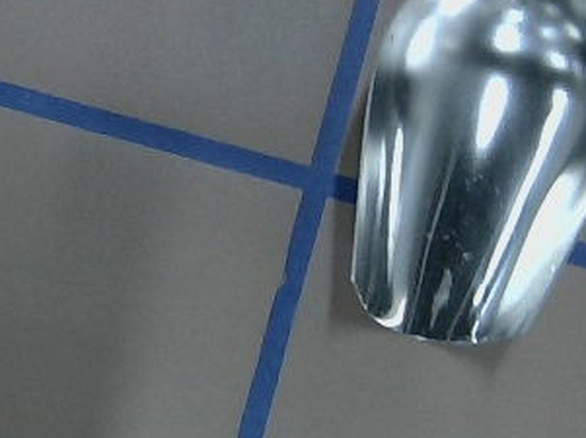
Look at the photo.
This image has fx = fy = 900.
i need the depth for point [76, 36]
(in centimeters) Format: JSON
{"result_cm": 36.3}
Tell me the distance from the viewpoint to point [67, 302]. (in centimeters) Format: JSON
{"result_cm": 35.3}
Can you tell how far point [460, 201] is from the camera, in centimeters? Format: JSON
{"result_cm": 35.4}
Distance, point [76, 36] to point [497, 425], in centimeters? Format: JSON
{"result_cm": 23.1}
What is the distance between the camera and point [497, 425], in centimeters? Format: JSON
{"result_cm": 37.2}
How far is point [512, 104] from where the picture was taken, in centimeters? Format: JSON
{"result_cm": 35.5}
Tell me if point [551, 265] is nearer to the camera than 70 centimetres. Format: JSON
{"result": true}
